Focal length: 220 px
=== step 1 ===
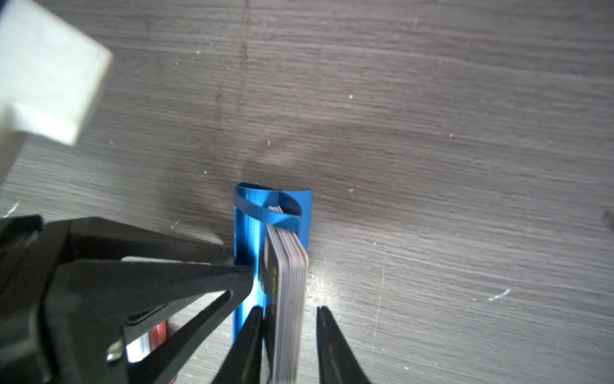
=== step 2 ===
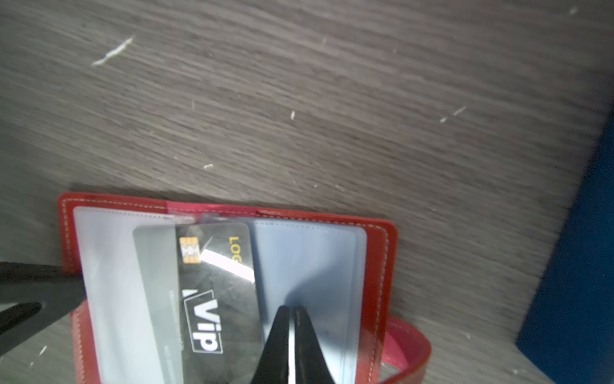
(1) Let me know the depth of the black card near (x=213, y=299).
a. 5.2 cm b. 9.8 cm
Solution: b
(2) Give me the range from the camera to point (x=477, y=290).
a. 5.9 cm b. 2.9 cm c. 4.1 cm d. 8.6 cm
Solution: d
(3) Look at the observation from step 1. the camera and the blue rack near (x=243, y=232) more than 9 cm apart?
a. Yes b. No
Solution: a
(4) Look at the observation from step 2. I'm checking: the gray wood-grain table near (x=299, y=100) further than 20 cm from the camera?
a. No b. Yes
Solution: a
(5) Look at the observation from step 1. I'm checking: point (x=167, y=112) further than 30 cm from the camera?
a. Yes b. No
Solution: b
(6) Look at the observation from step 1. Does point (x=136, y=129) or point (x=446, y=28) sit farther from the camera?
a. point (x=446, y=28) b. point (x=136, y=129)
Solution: b
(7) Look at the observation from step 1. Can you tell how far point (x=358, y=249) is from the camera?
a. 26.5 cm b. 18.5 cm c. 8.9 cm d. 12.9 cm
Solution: d
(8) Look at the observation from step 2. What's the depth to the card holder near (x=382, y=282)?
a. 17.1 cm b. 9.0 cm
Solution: b
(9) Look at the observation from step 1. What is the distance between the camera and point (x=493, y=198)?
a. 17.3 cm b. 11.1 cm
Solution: b
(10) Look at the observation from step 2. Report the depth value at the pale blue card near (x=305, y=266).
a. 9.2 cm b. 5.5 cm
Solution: a
